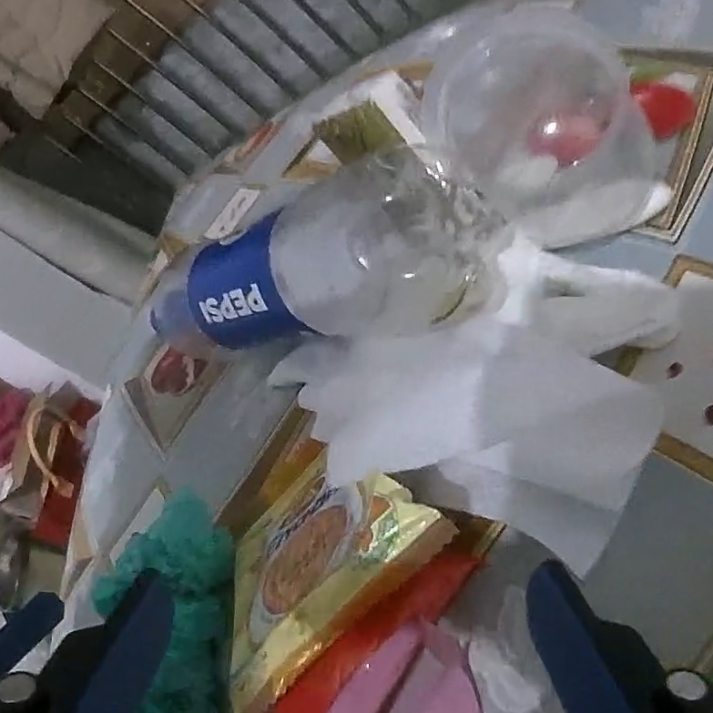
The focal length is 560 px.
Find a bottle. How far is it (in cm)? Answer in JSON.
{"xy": [388, 247], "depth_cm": 18.1}
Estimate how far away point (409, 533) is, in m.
0.146
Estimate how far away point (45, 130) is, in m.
1.792
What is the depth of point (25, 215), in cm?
123.8
